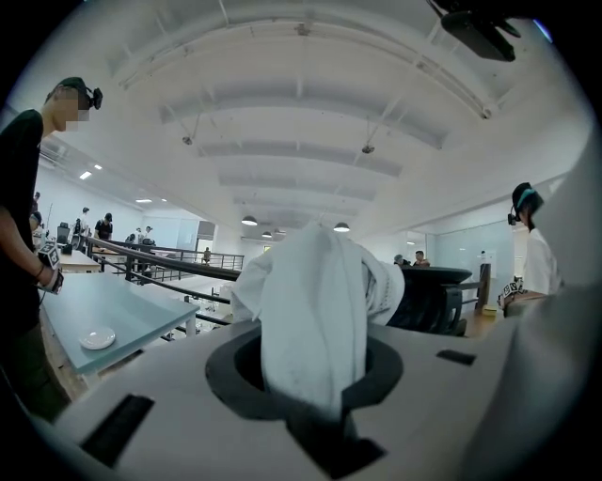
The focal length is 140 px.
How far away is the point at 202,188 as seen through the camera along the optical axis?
12.423 ft

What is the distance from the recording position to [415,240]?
3589 mm

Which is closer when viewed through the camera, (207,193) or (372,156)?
(372,156)

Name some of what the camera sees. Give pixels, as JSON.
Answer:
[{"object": "chair", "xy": [434, 296]}, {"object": "clothing", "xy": [315, 311]}]

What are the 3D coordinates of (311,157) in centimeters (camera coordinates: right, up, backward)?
(27.2, 204.8, -311.0)

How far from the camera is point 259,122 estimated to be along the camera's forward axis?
2.249 meters

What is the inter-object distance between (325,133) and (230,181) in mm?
3318

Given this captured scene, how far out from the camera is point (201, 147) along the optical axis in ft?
8.952

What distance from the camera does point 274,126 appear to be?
7.689 ft

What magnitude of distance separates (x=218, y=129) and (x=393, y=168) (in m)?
4.129

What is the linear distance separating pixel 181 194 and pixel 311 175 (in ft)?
12.446

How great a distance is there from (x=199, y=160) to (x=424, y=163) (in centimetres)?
552.7

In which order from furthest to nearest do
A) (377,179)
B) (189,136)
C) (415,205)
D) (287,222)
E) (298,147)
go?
(287,222), (377,179), (298,147), (415,205), (189,136)

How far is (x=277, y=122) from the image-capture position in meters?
2.248

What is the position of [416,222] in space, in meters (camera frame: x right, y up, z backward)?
(2.389, 0.418, -2.449)

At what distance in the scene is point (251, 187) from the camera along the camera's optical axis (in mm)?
4404

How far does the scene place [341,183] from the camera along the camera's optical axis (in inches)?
152.66

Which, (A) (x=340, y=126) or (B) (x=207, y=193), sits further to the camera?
(B) (x=207, y=193)
